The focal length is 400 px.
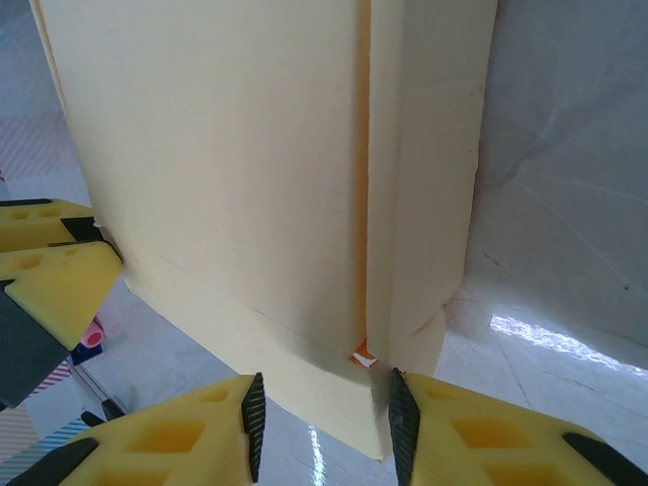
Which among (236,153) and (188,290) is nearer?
(236,153)

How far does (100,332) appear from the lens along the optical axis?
1.375 feet

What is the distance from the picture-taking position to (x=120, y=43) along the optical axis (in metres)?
0.107

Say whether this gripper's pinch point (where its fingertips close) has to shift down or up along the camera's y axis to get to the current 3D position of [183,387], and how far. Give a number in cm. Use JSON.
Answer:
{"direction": "down", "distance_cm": 7.6}

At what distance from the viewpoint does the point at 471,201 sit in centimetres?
10.1

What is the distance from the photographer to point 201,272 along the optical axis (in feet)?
0.409

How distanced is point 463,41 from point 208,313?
0.107 m

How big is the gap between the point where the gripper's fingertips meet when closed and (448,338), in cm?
4.8

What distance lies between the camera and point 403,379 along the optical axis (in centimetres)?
8.2

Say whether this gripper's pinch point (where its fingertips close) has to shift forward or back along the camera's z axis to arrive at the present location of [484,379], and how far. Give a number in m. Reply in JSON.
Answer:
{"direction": "forward", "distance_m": 0.024}

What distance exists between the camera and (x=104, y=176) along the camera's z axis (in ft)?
0.496

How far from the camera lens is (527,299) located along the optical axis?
10.1 cm

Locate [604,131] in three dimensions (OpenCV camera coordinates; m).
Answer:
(0.057, -0.023, 0.079)

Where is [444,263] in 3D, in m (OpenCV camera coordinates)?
(0.031, 0.005, 0.098)

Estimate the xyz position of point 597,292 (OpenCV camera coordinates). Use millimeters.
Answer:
(63, 11, 89)

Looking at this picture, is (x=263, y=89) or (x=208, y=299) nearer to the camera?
(x=263, y=89)

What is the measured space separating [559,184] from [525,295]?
0.096ft

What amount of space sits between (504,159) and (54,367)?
0.173 metres

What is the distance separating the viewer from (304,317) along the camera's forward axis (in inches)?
3.73

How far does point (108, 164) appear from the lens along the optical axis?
14.3 centimetres

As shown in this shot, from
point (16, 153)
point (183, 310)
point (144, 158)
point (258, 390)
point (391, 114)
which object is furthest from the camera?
point (16, 153)

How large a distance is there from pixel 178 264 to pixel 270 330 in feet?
0.151

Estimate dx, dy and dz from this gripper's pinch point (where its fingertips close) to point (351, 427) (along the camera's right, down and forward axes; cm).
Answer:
(0.7, 1.2, 0.8)

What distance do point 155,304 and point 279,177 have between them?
11.2 centimetres

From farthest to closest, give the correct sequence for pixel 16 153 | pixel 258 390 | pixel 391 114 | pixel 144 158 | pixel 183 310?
pixel 16 153 > pixel 183 310 > pixel 144 158 > pixel 258 390 > pixel 391 114

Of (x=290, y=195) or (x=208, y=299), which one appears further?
(x=208, y=299)

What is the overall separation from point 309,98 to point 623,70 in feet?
0.195
